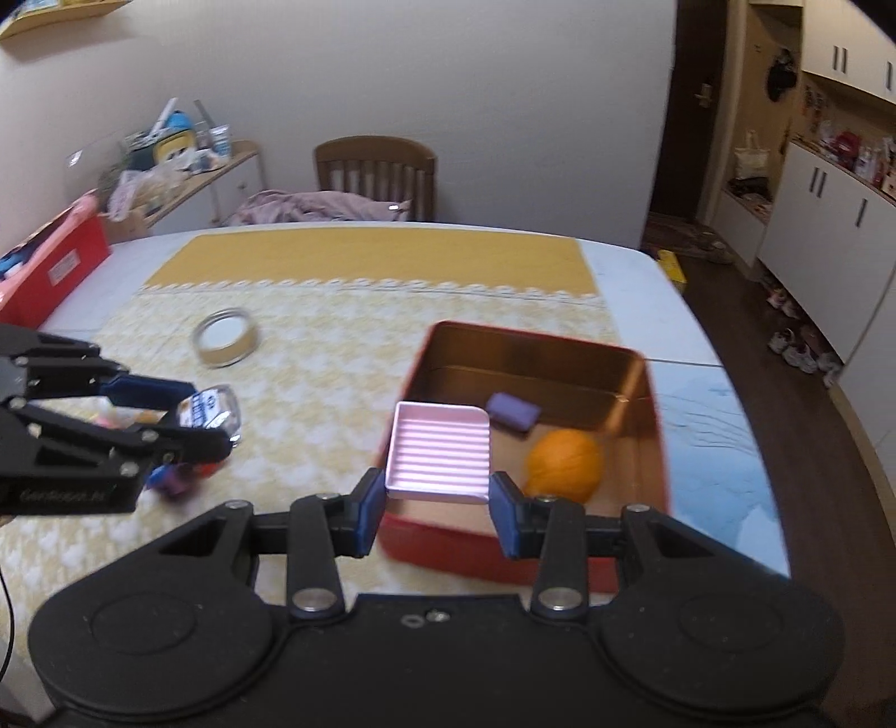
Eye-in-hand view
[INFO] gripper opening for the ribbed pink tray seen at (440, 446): 4.0 cm.
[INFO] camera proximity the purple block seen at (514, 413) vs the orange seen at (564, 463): The orange.
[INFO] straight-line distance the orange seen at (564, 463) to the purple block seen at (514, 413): 8.2 cm.
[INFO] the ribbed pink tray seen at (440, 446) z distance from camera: 16.3 cm.
